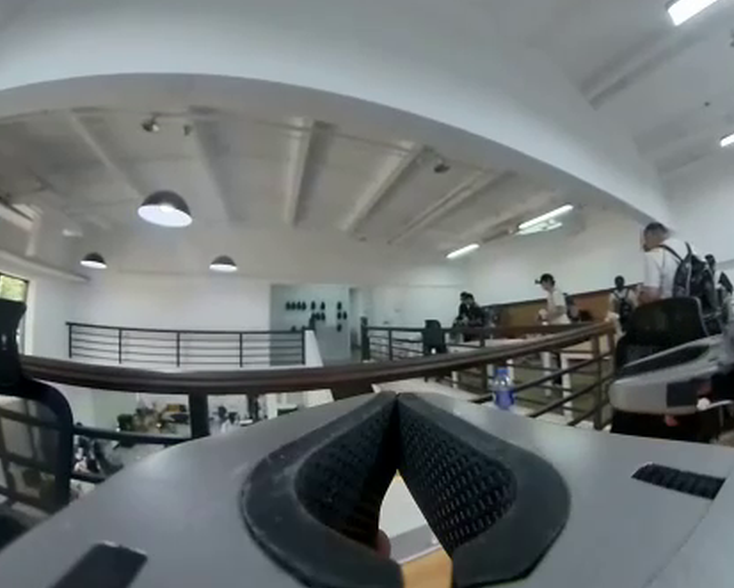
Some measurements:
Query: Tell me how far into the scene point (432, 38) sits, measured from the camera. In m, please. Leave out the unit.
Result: 1.31
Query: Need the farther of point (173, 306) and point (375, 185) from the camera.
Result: point (173, 306)
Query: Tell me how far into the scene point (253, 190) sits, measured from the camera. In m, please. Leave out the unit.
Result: 4.85
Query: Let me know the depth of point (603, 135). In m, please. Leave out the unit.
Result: 2.04
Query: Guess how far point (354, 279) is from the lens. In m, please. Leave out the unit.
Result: 6.84
